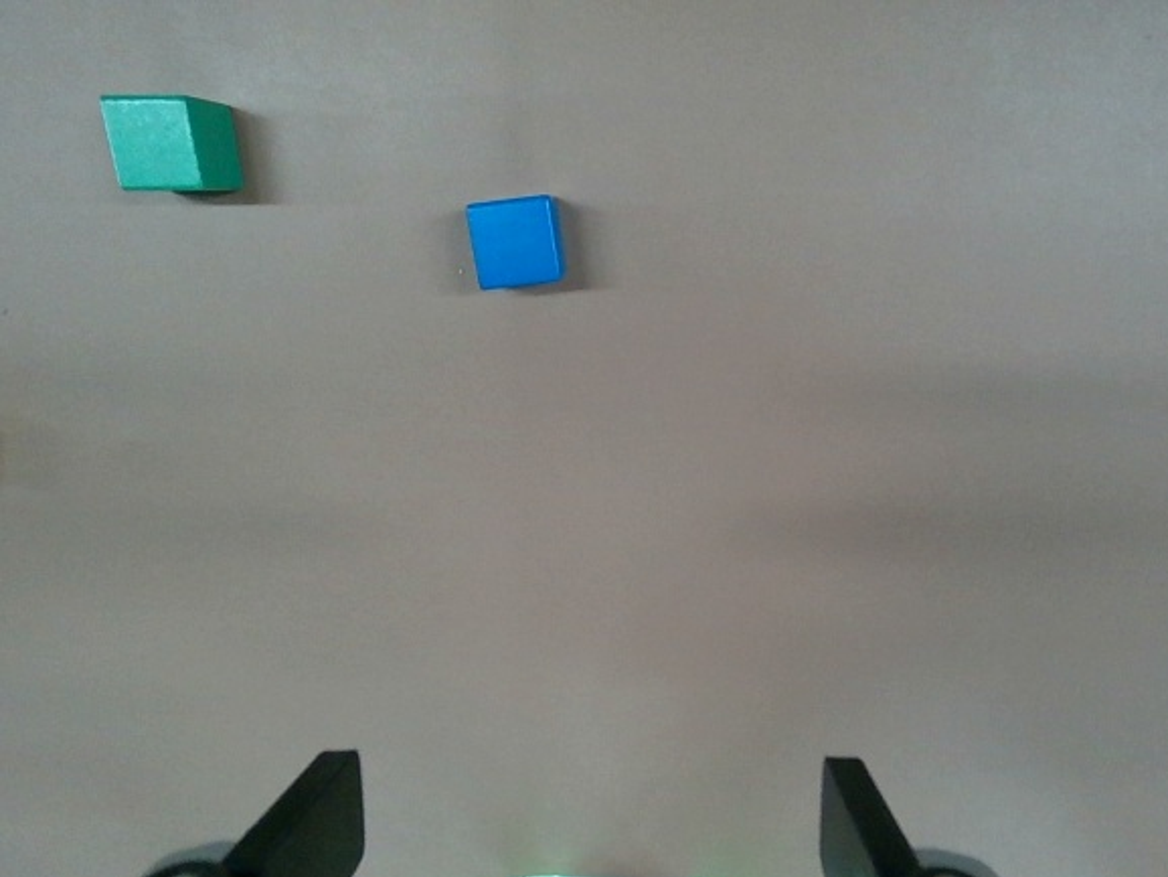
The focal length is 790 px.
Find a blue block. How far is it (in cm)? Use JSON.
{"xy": [515, 233], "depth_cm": 44.7}
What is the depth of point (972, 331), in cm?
52.5
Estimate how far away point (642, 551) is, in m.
0.58
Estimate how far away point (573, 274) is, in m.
0.51
